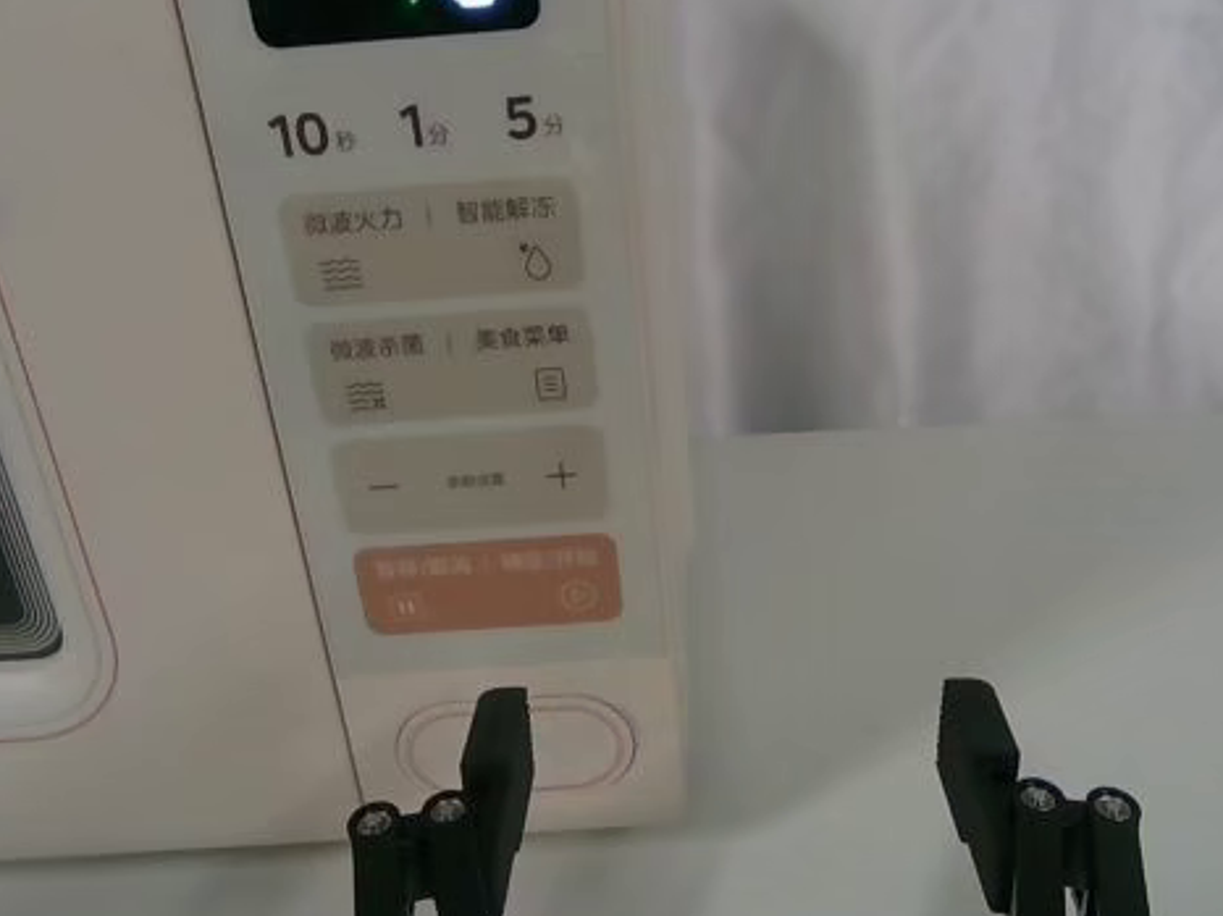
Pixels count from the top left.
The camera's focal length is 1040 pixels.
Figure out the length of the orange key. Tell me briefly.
Around 60 mm long.
